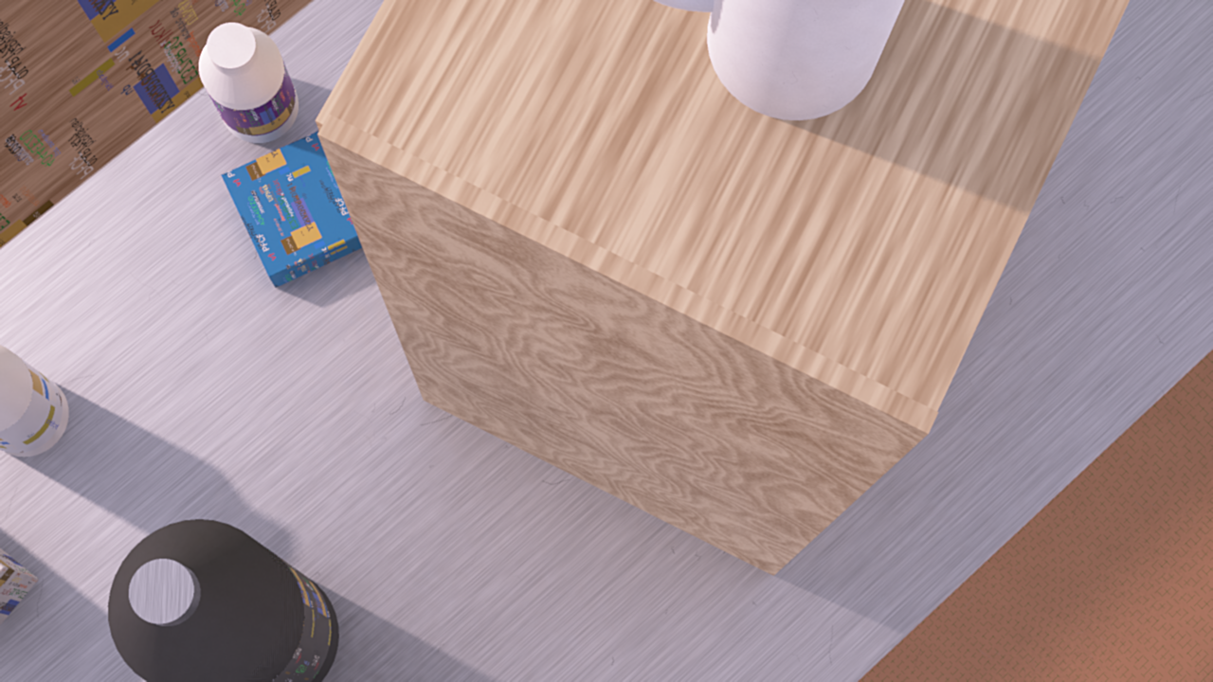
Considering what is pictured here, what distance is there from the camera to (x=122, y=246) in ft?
3.93

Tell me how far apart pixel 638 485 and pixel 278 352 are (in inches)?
10.50

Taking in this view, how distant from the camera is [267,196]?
3.869ft

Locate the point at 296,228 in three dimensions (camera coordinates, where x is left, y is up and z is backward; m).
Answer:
(0.201, 0.073, -1.175)

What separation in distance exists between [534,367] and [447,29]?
245mm

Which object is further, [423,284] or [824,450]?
[423,284]

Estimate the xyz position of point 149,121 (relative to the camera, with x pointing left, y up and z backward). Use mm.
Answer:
(508, 244, -2013)

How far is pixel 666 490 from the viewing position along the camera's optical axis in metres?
1.05

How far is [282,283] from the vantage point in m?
1.19

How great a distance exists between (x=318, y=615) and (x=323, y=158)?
1.016 ft

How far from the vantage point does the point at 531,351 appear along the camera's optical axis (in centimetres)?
86.6

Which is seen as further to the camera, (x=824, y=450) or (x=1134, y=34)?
(x=1134, y=34)

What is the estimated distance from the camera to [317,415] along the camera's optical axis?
3.854ft

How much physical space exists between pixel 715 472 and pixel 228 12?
1.19 metres

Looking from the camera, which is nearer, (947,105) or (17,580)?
(947,105)

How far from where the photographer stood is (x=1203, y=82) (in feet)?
4.07

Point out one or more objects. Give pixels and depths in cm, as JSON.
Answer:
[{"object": "box", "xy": [293, 209], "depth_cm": 117.7}]

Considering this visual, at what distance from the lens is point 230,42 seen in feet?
3.67
